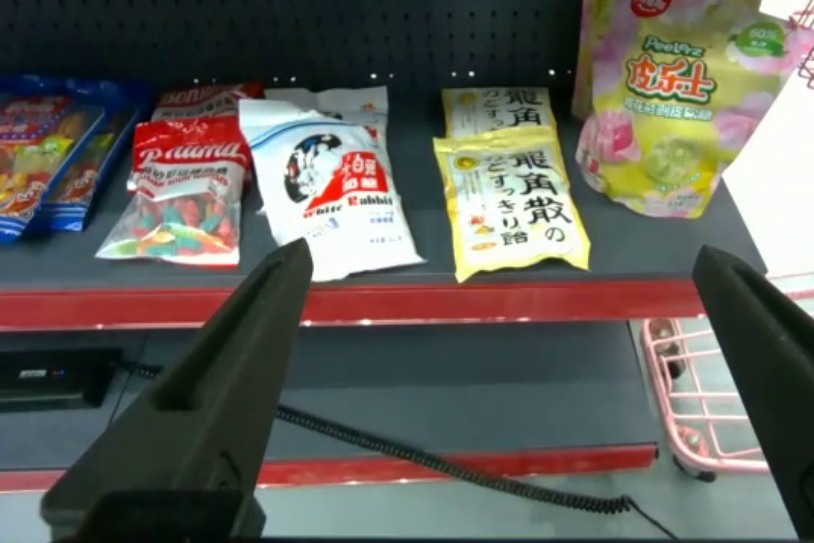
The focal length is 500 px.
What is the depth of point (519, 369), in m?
0.810
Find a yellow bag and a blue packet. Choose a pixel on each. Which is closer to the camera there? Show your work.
Yellow bag: at (516, 220), depth ~ 46.8 cm
Blue packet: at (43, 123), depth ~ 52.5 cm
Depths: 46.8 < 52.5
Answer: yellow bag
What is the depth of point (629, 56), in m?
0.435
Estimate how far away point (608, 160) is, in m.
0.493
